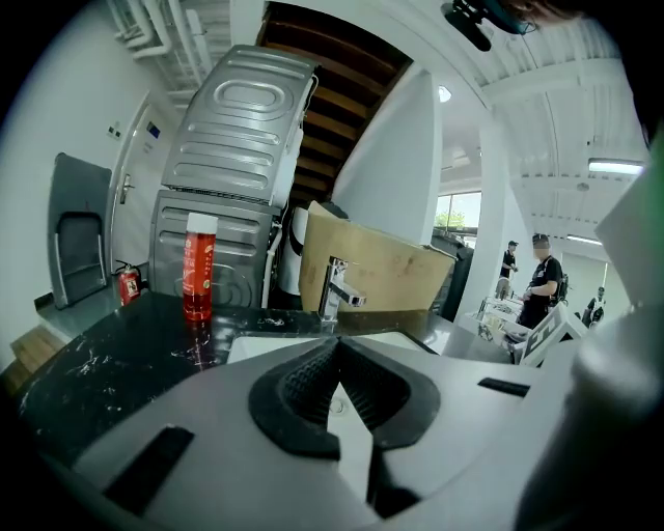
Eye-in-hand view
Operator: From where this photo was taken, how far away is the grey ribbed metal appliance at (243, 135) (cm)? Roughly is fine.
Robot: 46 centimeters.
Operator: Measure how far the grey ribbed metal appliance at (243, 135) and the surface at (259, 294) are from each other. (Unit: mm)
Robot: 649 millimeters.
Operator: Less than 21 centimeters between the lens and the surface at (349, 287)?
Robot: No.
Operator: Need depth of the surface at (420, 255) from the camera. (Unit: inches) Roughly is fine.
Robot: 20 inches.
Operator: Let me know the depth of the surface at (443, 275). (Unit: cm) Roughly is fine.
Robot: 59 centimeters.
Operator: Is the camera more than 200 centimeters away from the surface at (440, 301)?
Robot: No.
